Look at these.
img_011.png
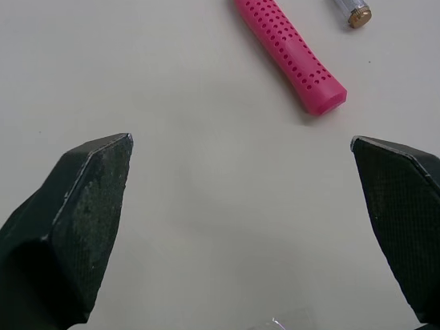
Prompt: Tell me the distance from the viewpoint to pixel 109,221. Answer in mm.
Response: 79mm

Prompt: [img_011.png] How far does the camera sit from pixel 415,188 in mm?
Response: 67mm

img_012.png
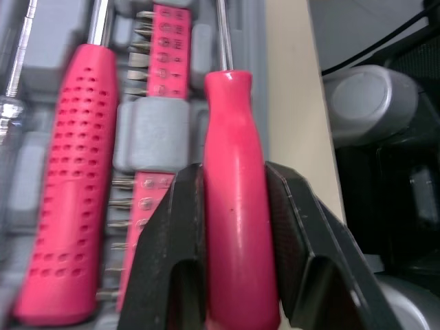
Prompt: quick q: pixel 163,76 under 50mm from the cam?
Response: No

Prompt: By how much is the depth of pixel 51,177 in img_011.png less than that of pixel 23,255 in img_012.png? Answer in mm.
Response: 31mm

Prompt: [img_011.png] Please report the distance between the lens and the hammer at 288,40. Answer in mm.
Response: 180mm

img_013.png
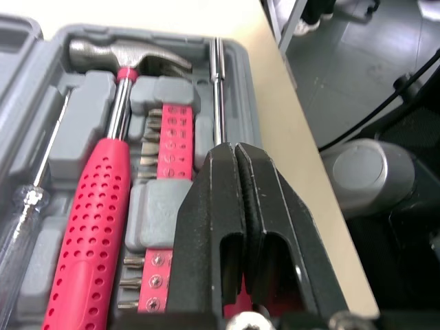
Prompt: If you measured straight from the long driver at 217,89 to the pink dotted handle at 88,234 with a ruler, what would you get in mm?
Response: 101mm

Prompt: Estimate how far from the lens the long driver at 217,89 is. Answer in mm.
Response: 156mm

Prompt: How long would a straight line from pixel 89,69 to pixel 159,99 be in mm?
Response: 54mm

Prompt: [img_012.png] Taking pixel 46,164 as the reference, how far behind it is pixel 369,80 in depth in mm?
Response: 186mm

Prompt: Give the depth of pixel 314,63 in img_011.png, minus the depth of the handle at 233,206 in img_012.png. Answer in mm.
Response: 99mm

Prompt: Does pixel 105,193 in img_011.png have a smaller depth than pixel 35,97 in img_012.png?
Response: Yes

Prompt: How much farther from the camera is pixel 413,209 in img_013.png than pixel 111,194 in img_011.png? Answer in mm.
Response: 197mm

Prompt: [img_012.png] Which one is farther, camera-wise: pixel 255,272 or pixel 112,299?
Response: Pixel 112,299

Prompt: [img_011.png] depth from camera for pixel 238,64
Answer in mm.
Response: 191mm

